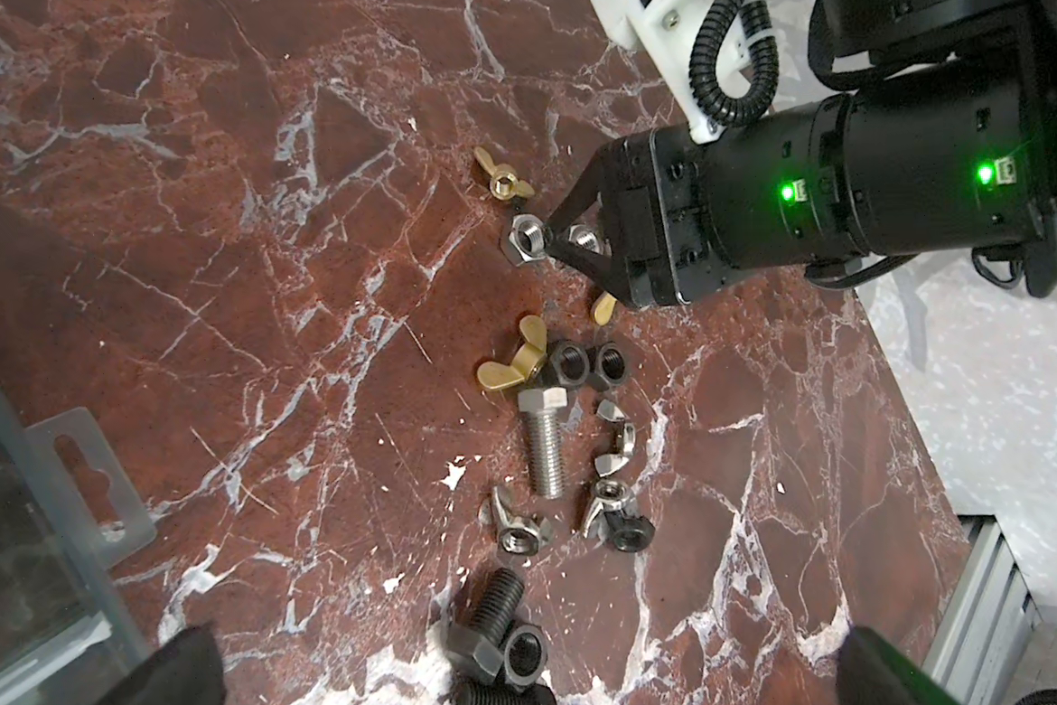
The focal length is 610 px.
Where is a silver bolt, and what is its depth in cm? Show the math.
Position in the image: (541, 401)
Endpoints: (543, 387), (543, 496)
Size in the image = 496 − 387 = 109 px
True size ≈ 5.1 cm
Depth = focal length × true size ÷ size in the image = 610 × 5.1 ÷ 109 = 28.5 cm
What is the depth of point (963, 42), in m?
0.17
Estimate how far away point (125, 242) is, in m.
0.23
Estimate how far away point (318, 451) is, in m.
0.25
